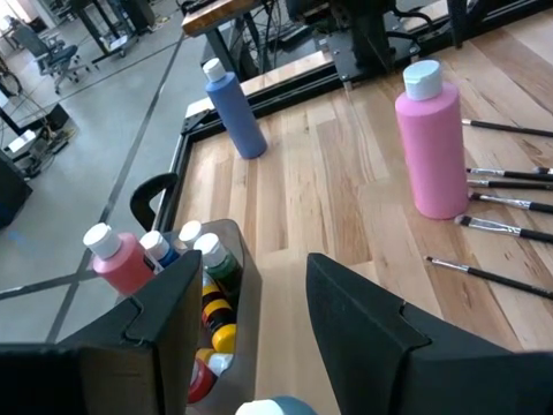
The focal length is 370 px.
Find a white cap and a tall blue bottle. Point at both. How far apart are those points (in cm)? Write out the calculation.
White cap: pixel (423, 76), depth ≈ 29.9 cm
Tall blue bottle: pixel (224, 90), depth ≈ 54.7 cm
Gap across the image ≈ 17.4 cm
Depth gap = 54.7 - 29.9 = 24.8 cm
Distance = √(gap across the image² + depth gap²) = √(17.4² + 24.8²) = 30.3 cm
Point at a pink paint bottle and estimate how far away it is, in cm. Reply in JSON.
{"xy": [429, 108], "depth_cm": 30.7}
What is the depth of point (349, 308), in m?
0.08
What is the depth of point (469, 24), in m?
0.57
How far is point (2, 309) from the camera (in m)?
2.26
